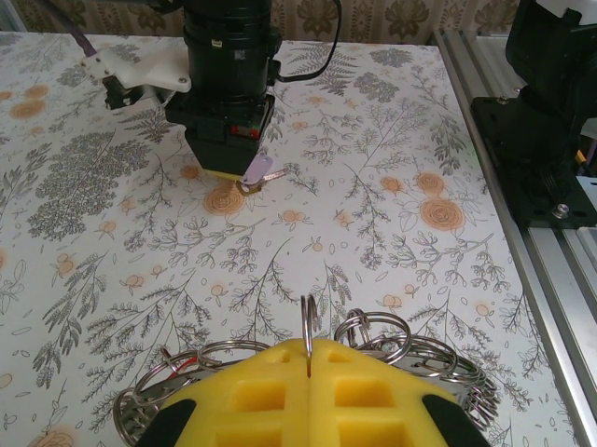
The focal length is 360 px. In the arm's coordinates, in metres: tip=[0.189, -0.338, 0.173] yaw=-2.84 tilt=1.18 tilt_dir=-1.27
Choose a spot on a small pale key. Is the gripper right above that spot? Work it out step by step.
Small pale key: pixel (262, 173)
Going straight down, the gripper lands: below the image
Gap right in the image: about -0.044 m
Gap up in the image: about 0.243 m
Image right, in the arm's axes = (cos(yaw), sin(yaw)) = (cos(-2.84), sin(-2.84)) = (-0.955, -0.297)
Image up, in the arm's axes = (-sin(yaw), cos(yaw)) = (0.297, -0.955)
Move = gap right * image right + gap up * image up = -0.044 * (-0.955, -0.297) + 0.243 * (0.297, -0.955) = (0.114, -0.219) m
Target = tip + move = (0.189, -0.338) + (0.114, -0.219) = (0.303, -0.557) m
Length of the move = sqrt(0.114^2 + (-0.219)^2) = 0.247 m
Lined up (within 0.02 m)? 0.247 >= 0.02, so no
